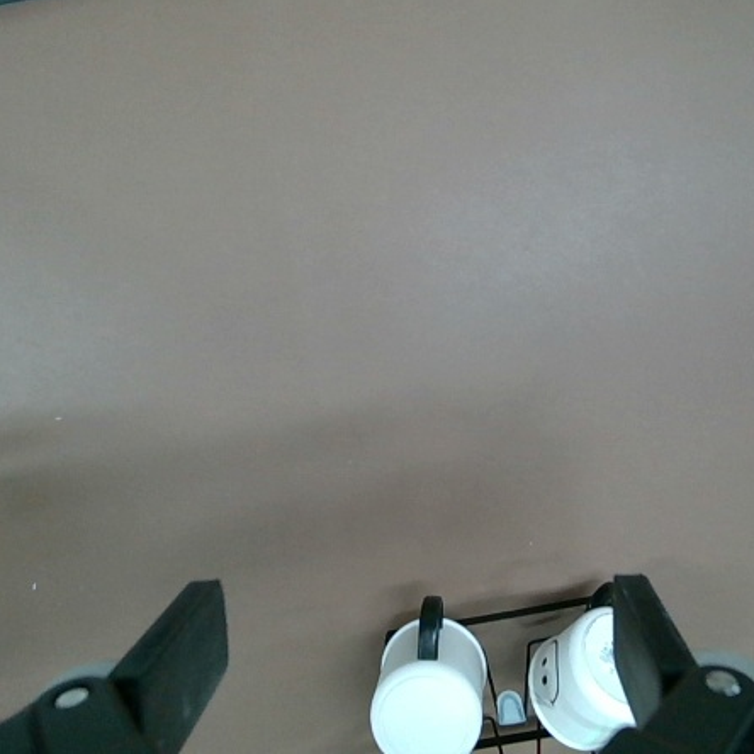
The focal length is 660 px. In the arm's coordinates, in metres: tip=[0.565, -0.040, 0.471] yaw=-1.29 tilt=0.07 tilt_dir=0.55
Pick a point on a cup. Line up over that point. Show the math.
Cup: pixel (428, 698)
Spot straight below the gripper: (458, 388)
Gap right in the image ≈ -0.026 m
Gap up in the image ≈ -0.241 m
Image right, in the arm's axes = (cos(yaw), sin(yaw)) = (cos(-1.29), sin(-1.29)) = (0.277, -0.961)
Image up, in the arm's axes = (-sin(yaw), cos(yaw)) = (0.961, 0.277)
Move = gap right * image right + gap up * image up = -0.026 * (0.277, -0.961) + (-0.241) * (0.961, 0.277) = (-0.239, -0.042) m
Target = tip + move = (0.565, -0.040) + (-0.239, -0.042) = (0.326, -0.082) m
Length of the move = sqrt((-0.239)^2 + (-0.042)^2) = 0.243 m
Already lined up (within 0.02 m)? 0.243 >= 0.02, so no
